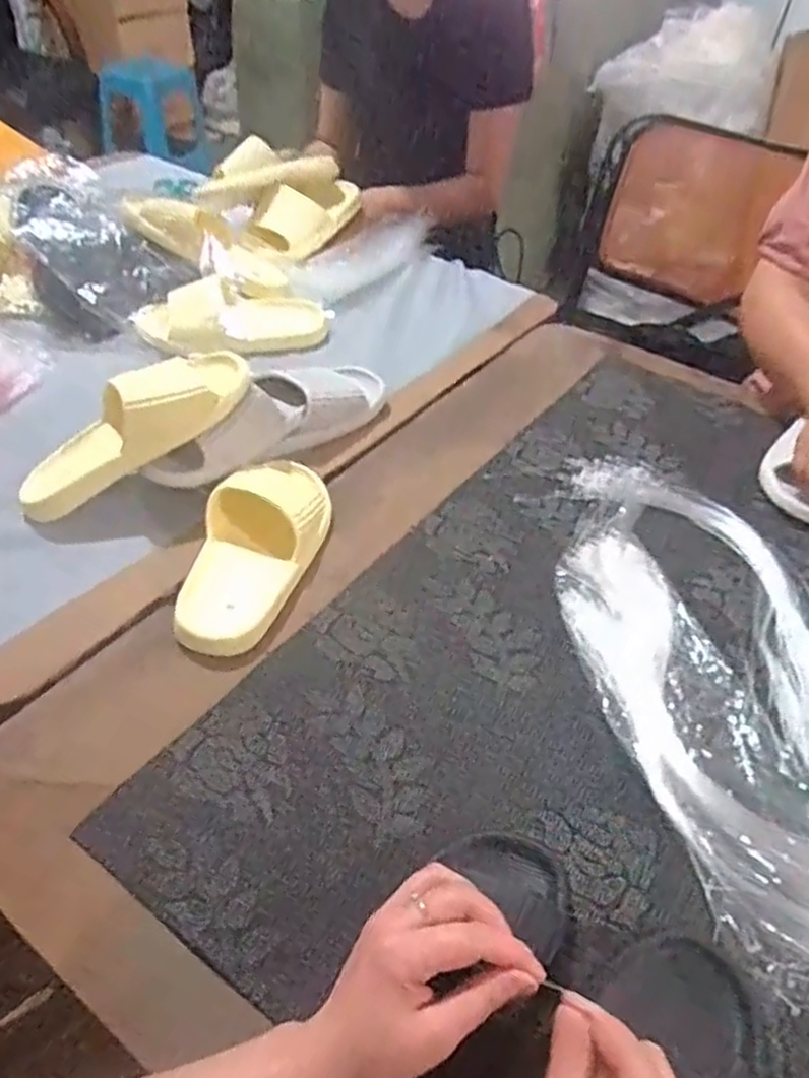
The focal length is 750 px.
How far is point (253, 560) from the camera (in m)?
0.668
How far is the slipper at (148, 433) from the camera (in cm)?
71.5
